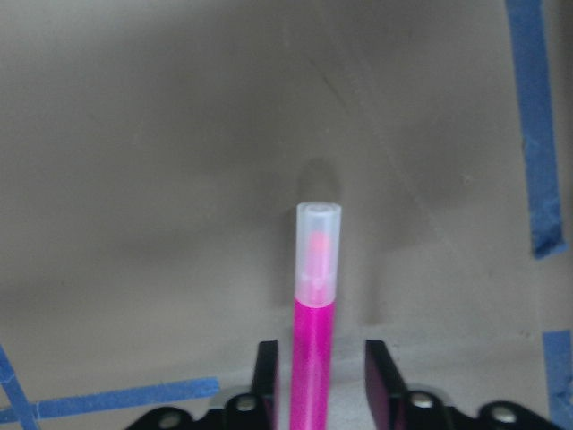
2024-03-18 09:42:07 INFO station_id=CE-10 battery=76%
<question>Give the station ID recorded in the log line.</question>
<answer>CE-10</answer>
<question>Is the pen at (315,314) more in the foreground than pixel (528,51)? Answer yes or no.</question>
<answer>No.</answer>
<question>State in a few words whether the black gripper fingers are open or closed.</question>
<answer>Open, with a gap between them</answer>
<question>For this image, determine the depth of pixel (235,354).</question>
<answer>17.8 cm.</answer>
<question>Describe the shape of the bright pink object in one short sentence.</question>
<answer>It is a long, thin cylinder.</answer>
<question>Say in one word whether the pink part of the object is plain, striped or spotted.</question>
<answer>Plain</answer>
